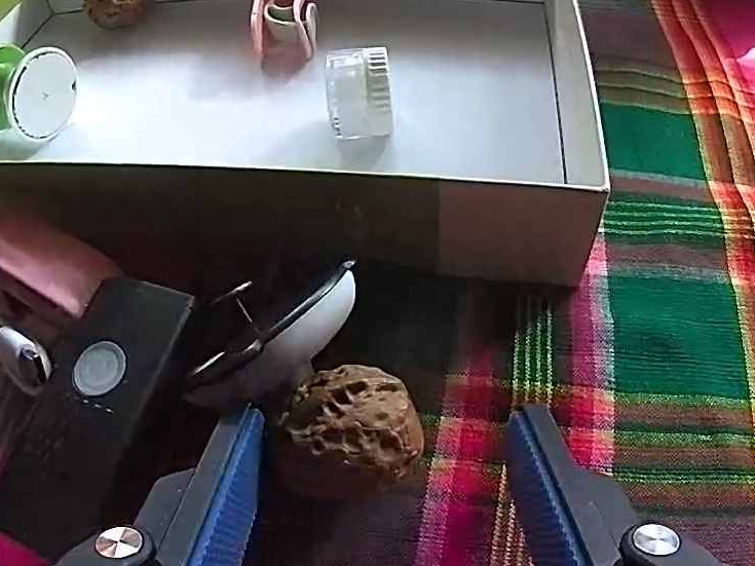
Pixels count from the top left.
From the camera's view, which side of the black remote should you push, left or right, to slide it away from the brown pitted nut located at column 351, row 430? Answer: right
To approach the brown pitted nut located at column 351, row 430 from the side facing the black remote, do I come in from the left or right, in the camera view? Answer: left
